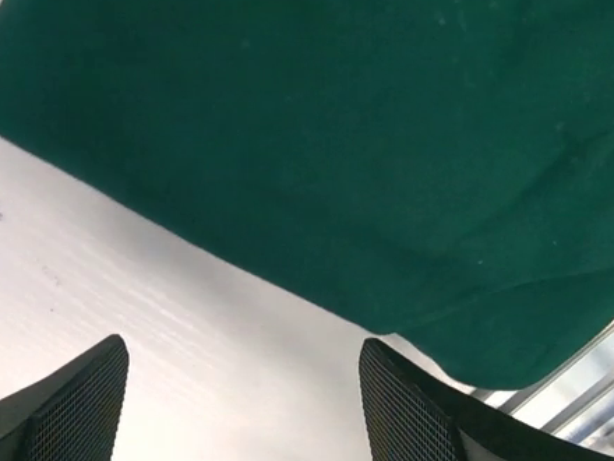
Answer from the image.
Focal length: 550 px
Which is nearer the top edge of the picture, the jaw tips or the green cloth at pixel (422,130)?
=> the green cloth at pixel (422,130)
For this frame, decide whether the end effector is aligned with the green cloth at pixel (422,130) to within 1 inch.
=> no
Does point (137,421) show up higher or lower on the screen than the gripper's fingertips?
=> lower
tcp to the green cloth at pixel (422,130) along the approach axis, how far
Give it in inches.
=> 3.0 inches
